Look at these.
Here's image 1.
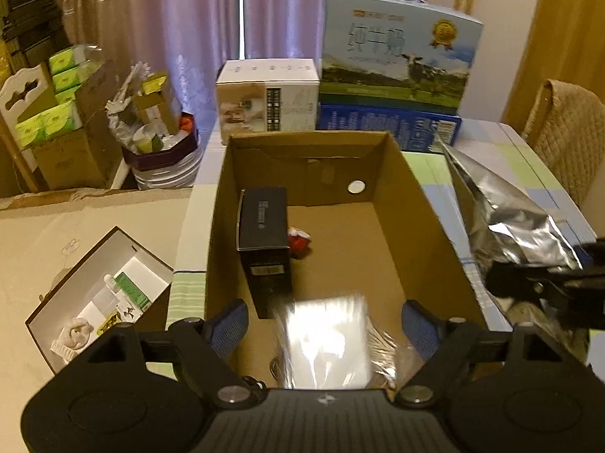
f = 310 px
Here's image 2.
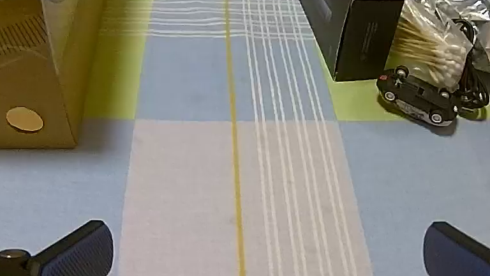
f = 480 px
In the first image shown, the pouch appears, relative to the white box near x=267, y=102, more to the right.
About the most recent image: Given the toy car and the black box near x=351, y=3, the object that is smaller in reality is the toy car.
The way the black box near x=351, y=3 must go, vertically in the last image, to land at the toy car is down.
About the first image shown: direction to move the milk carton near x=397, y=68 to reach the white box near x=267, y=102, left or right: left
